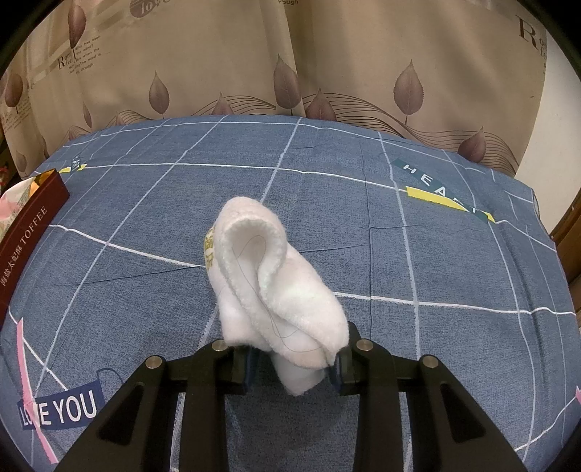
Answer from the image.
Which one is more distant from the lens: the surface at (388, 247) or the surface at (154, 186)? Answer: the surface at (154, 186)
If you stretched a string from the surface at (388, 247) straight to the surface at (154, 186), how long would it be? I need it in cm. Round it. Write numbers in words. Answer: twenty-three centimetres
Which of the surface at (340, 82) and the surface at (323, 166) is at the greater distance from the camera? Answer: the surface at (340, 82)
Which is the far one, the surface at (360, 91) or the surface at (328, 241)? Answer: the surface at (360, 91)
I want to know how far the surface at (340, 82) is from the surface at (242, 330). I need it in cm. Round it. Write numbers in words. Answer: thirty-four centimetres
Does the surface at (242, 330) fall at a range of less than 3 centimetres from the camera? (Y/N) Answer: N
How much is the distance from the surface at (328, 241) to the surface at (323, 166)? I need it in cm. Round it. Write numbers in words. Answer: ten centimetres
